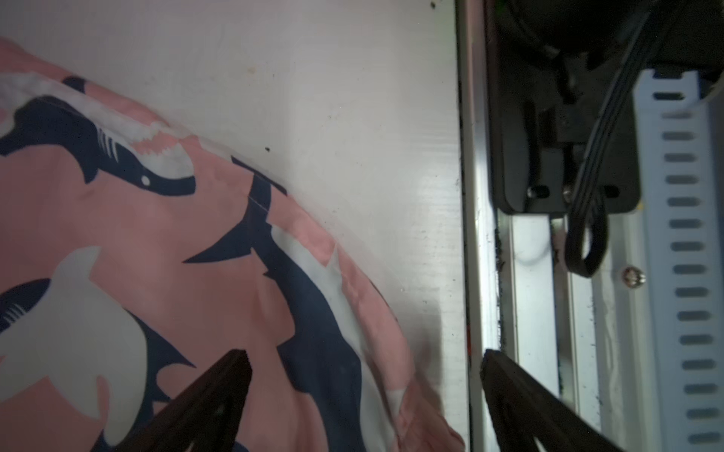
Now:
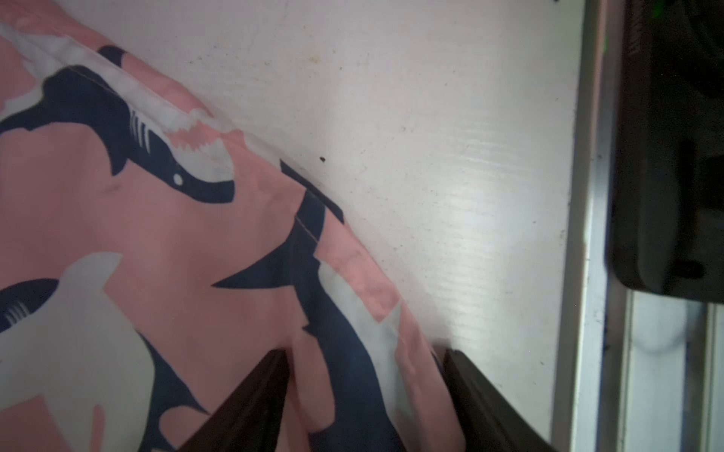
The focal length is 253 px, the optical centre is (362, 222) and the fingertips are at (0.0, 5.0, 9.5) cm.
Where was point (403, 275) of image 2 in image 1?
[342, 231]
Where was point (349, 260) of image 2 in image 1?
[294, 221]
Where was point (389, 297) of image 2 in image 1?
[329, 245]
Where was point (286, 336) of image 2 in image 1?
[253, 291]
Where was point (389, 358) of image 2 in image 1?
[337, 291]
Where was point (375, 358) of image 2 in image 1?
[326, 291]
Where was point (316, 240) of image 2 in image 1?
[267, 210]
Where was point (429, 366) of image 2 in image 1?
[367, 288]
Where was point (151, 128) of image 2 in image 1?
[117, 141]
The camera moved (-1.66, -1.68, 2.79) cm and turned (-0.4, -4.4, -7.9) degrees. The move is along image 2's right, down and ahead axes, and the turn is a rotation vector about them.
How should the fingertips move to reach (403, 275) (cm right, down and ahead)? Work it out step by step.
Match in image 1: (342, 231)
Lens distortion: small
With the camera's turn undone = (342, 231) rotated by (0.4, 4.4, 7.9) degrees = (360, 228)
Parallax in y = 228 - 275 = -47 px
Pixels from centre = 228 - 222 = 6 px
Depth = (focal length * move down - pixels from centre * move ahead) / parallax = (253 * (-1.68) - 6 * 2.79) / (-47) = (-425.04 - 16.74) / (-47) = -441.78 / (-47) = 9.4 cm
Right of the camera: about 1.5 cm
Down from the camera: about 1.8 cm
From the fingertips = (right, down, depth) - fingertips = (1.5, 1.8, 9.4) - (0.0, 5.0, 9.5) = (1.5, -3.2, -0.1) cm
Is that point where the fingertips would close? no
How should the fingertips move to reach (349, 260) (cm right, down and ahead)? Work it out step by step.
Match in image 1: (294, 221)
Lens distortion: small
With the camera's turn undone = (294, 221) rotated by (0.4, 4.4, 7.9) degrees = (315, 211)
Parallax in y = 211 - 260 = -49 px
Pixels from centre = 211 - 222 = -11 px
Depth = (focal length * move down - pixels from centre * move ahead) / parallax = (253 * (-1.68) - (-11) * 2.79) / (-49) = (-425.04 - (-30.69)) / (-49) = -394.35 / (-49) = 8.0 cm
Right of the camera = (x - centre x) * depth / focal length = (349 - 362) * 8.0 / 253 = -0.4 cm
Down from the camera = (y - centre y) * depth / focal length = (260 - 222) * 8.0 / 253 = 1.2 cm
From the fingertips = (right, down, depth) - fingertips = (-0.4, 1.2, 8.0) - (0.0, 5.0, 9.5) = (-0.4, -3.8, -1.5) cm
Is that point where the fingertips would close? no
